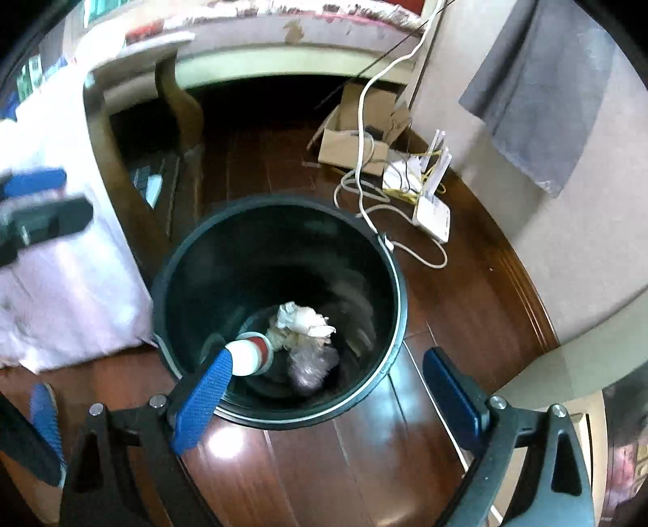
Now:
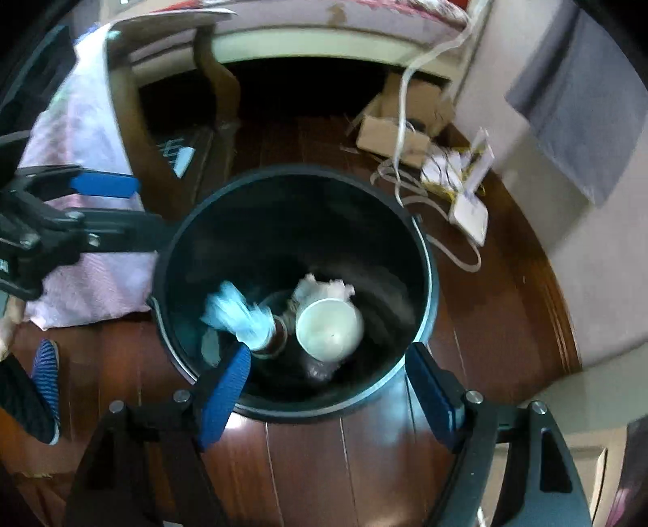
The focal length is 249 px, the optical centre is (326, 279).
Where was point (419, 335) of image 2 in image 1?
[394, 338]
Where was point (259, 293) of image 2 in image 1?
[243, 313]
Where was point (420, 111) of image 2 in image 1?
[377, 119]
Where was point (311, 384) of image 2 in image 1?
[302, 392]
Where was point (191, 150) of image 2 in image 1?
[160, 178]
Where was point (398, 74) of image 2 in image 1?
[355, 84]
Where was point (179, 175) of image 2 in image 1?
[152, 205]
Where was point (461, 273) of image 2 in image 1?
[428, 270]
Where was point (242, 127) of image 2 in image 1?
[206, 151]
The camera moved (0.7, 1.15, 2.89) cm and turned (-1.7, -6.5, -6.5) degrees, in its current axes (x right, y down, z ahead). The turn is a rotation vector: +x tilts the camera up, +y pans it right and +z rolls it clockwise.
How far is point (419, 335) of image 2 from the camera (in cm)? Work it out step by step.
In image 1: (394, 338)
Lens distortion: small
Corrected for the turn = (394, 338) rotated by (1.7, 6.5, 6.5) degrees = (418, 341)
Shift in y = 341 - 335 = 6 px, too small to triangulate
Depth by eye: about 16.9 cm
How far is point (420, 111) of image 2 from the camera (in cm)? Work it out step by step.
In image 1: (377, 119)
Lens distortion: too large to triangulate
Depth by eye: about 68.5 cm
